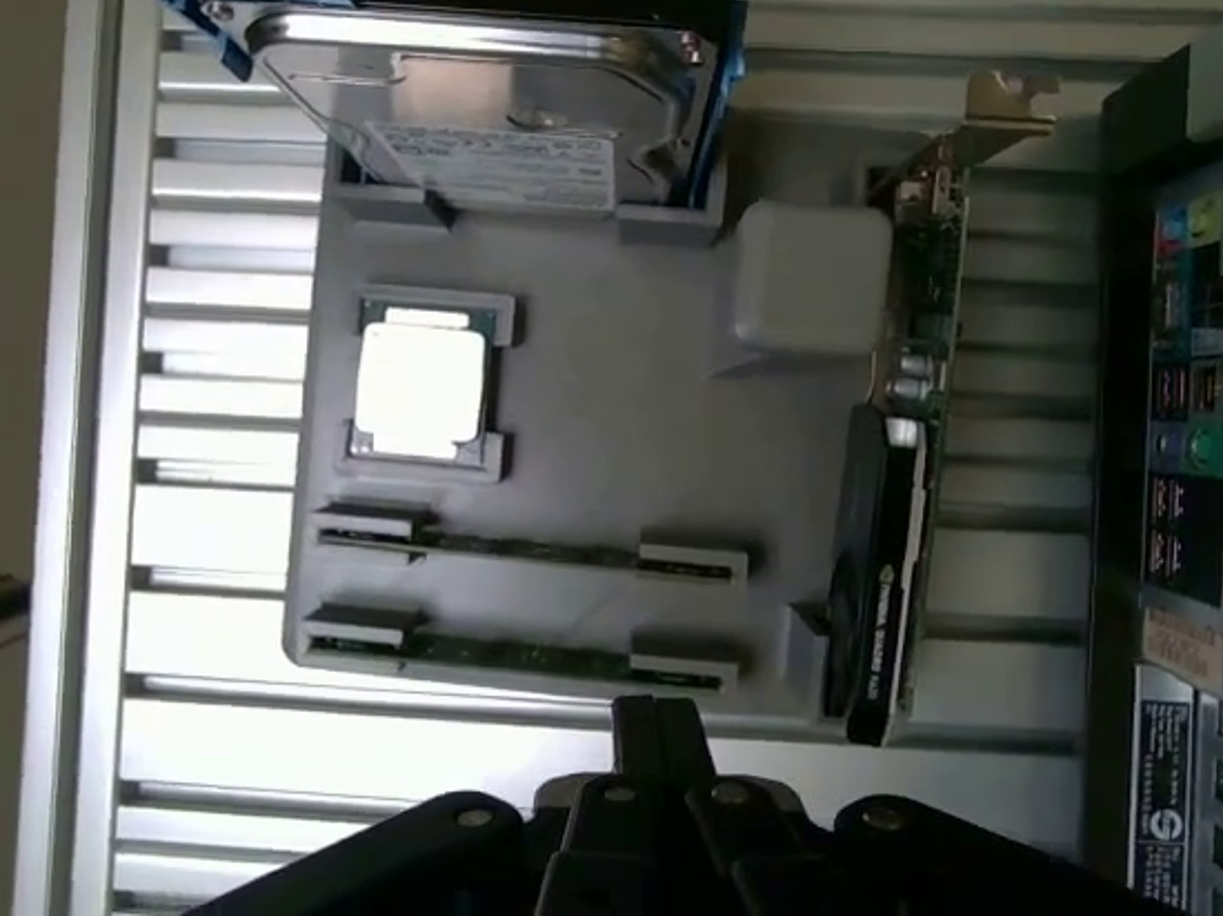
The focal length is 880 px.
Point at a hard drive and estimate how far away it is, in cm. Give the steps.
Position in the image: (490, 70)
Edge pixels: (198, 26), (728, 87)
Size in the image = √((728 − 198)² + (87 − 26)²) = 533 px
Real size ≈ 11.1 cm
Distance from the camera = focal length × real size ÷ size in the image = 880 × 11.1 ÷ 533 = 18.3 cm
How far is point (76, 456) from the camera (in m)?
0.324
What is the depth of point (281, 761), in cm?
31.9
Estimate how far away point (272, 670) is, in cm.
32.0
